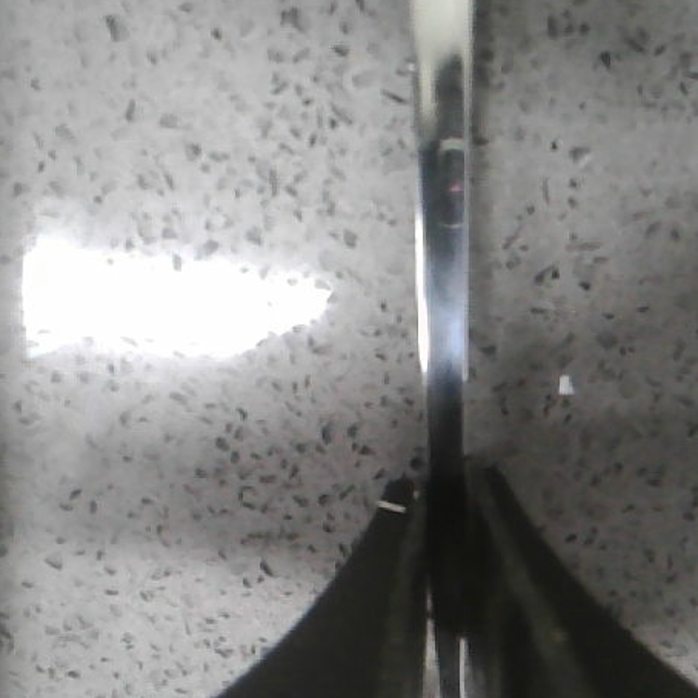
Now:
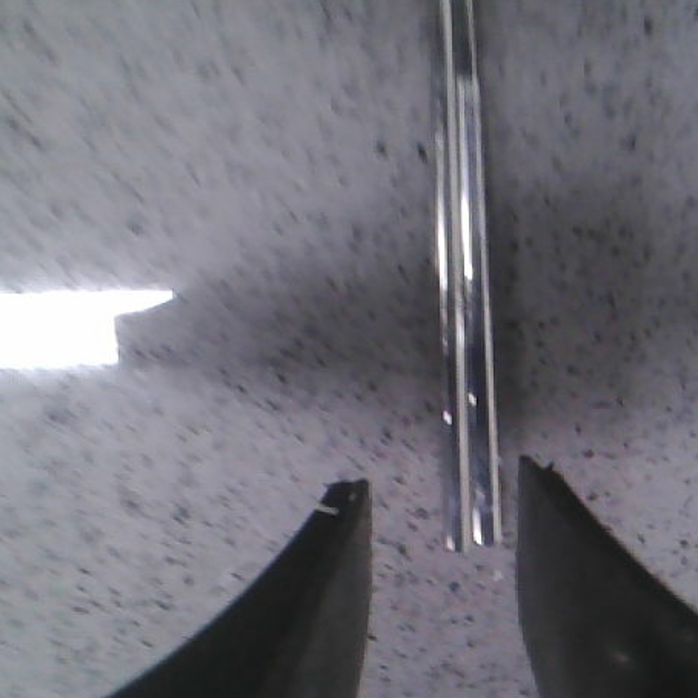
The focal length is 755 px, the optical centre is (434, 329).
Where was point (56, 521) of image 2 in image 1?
out of view
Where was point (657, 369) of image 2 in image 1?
out of view
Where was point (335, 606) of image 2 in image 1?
on the gripper
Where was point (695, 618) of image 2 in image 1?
on the gripper
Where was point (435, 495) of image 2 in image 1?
out of view
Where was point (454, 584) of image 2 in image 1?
out of view
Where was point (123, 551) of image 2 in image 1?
out of view
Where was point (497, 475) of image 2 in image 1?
out of view
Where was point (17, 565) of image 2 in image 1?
out of view
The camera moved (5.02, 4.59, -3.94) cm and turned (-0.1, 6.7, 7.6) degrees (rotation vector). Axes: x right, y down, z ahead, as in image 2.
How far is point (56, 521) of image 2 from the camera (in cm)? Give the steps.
Match in image 1: out of view, so can't triangulate
Depth by eye ≈ 17.3 cm
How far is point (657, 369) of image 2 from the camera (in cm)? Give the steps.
Match in image 1: out of view, so can't triangulate
Depth by eye ≈ 19.3 cm
